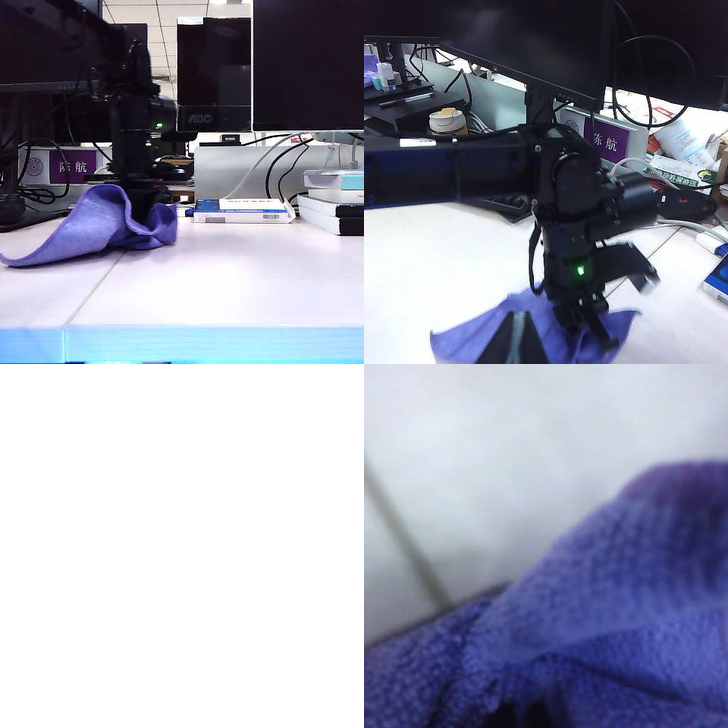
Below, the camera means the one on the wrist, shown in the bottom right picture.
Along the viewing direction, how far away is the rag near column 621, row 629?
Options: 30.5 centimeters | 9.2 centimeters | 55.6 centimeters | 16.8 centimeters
9.2 centimeters
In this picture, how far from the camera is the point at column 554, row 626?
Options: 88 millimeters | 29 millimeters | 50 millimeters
88 millimeters
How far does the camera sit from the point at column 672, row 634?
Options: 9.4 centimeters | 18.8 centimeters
9.4 centimeters
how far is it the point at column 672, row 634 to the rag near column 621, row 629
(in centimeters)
1.3 centimeters.
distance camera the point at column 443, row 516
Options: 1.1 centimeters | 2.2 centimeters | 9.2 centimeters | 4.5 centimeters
9.2 centimeters
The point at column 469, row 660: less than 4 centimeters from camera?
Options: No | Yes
No
